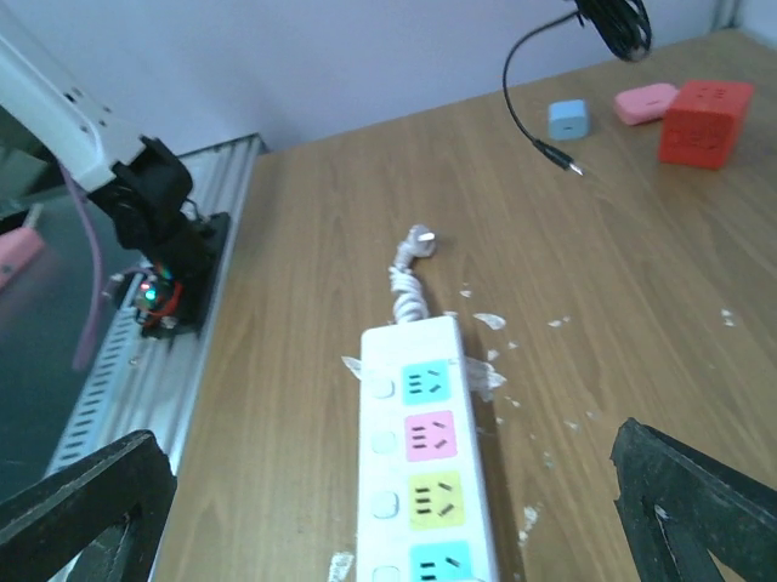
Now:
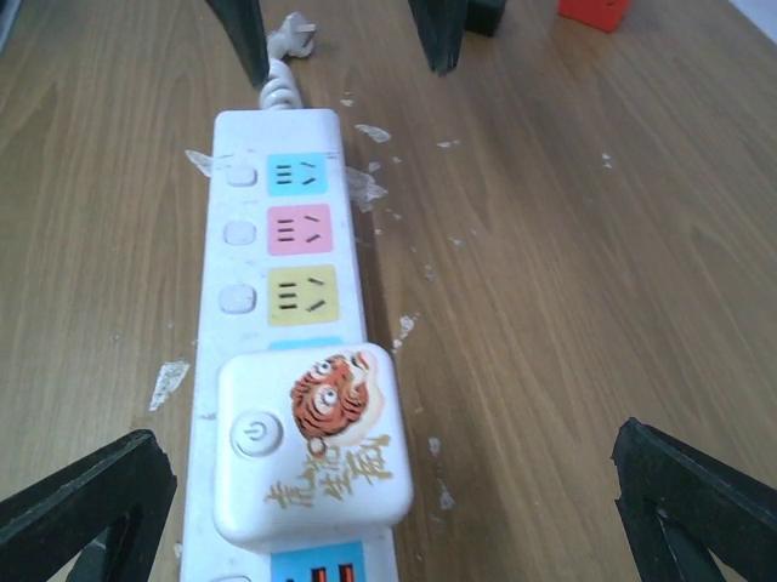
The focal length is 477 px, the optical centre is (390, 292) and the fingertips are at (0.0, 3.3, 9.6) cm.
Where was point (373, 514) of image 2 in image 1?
out of view
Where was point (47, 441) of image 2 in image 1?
out of view
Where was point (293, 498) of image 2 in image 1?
out of view
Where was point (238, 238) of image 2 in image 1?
[383, 447]
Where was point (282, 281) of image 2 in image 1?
[418, 487]
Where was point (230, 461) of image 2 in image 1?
out of view
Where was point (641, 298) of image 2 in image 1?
out of view
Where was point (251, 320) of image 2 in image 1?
[396, 525]
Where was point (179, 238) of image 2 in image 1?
[341, 437]
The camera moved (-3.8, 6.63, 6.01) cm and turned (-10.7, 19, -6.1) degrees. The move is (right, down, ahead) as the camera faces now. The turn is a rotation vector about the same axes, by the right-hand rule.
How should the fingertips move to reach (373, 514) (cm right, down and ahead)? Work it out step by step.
Same point in image 1: out of view, so can't triangulate
Depth by eye ~ 13.1 cm
Right of the camera = (x - centre x) * depth / focal length = (373 - 390) * 13.1 / 477 = -0.5 cm
Down from the camera = (y - centre y) * depth / focal length = (514 - 292) * 13.1 / 477 = 6.1 cm
From the fingertips = (right, down, depth) - fingertips = (-0.5, 6.1, 13.1) - (0.0, 3.3, 9.6) = (-0.5, 2.8, 3.5) cm
Between the fingers? no
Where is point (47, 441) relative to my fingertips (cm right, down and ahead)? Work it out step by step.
Same point in image 1: out of view, so can't triangulate
Depth by eye ~ 21.6 cm
Right of the camera ~ -15.7 cm
Down from the camera ~ 6.9 cm
From the fingertips = (right, down, depth) - fingertips = (-15.7, 6.9, 21.6) - (0.0, 3.3, 9.6) = (-15.7, 3.6, 12.0) cm
Between the fingers? no
